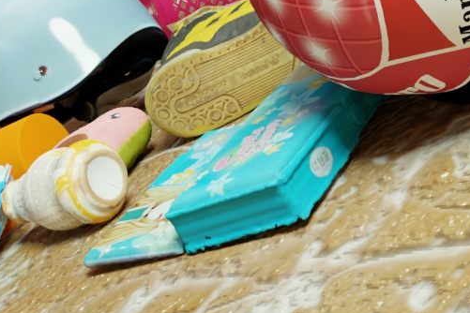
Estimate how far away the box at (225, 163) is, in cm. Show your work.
Opposite edges: (97, 266), (346, 87)
True span: about 20.9 cm
Span in the image = sqrt((346 - 97)^2 + (266 - 87)^2) = 307 px
Focal length: about 860 px
Distance = focal length * true span / span in the image = 860 * 20.9 / 307 = 58.5 cm
